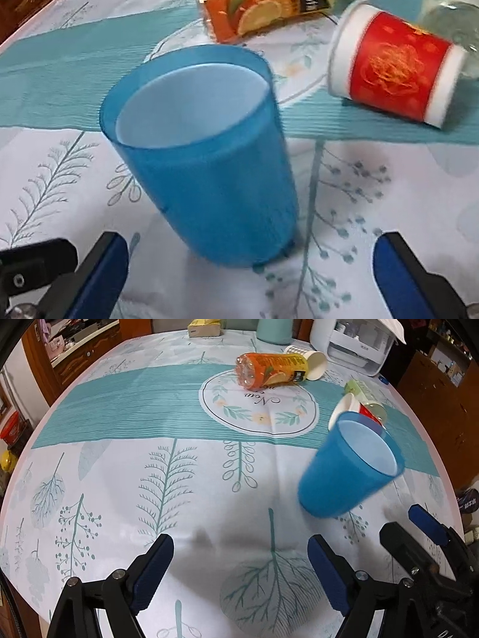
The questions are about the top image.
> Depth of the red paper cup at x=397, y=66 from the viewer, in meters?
0.202 meters
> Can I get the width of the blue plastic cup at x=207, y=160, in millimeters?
59 millimeters
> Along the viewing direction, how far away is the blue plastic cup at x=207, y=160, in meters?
0.124 meters
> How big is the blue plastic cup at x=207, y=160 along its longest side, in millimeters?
105 millimeters
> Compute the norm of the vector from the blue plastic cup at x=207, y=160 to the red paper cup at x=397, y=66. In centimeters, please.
13.4 centimeters
